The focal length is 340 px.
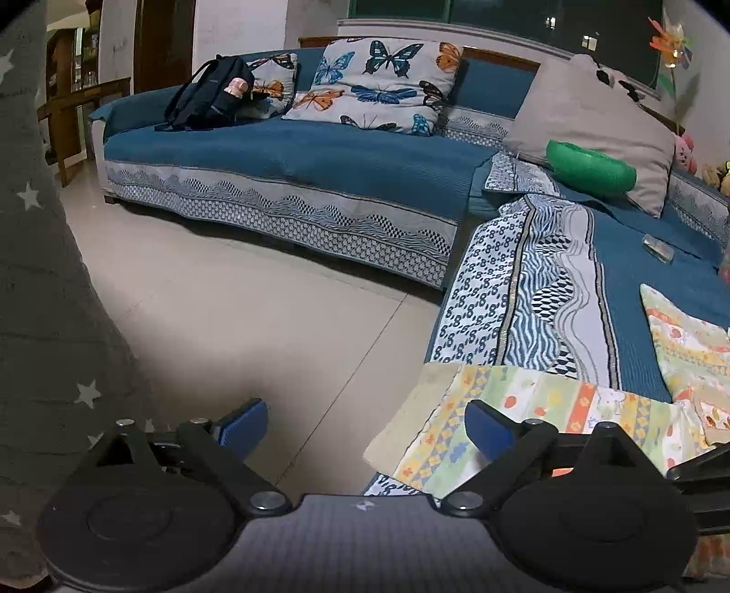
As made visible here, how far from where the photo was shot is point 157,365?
0.630 meters

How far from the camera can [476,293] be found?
31.9 centimetres

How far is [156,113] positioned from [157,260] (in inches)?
33.90

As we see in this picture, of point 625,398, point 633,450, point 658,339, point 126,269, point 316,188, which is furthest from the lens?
point 126,269

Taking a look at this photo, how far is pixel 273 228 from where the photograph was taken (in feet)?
2.998

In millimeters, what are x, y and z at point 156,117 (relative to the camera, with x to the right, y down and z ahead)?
(-982, -952, 1139)

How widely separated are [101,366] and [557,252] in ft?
1.634

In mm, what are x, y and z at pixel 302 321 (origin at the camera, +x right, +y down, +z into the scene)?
(-146, 0, 762)

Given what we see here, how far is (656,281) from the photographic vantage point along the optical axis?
1.053ft

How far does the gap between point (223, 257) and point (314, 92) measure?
32.48 inches

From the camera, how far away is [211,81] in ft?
3.078

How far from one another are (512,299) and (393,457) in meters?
0.182

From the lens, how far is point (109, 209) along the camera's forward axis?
1.257m

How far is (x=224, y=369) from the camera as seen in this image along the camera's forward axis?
64.5 cm

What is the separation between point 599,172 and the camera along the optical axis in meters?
0.617

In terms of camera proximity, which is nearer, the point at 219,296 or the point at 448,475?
the point at 448,475

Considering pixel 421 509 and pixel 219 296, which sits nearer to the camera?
pixel 421 509
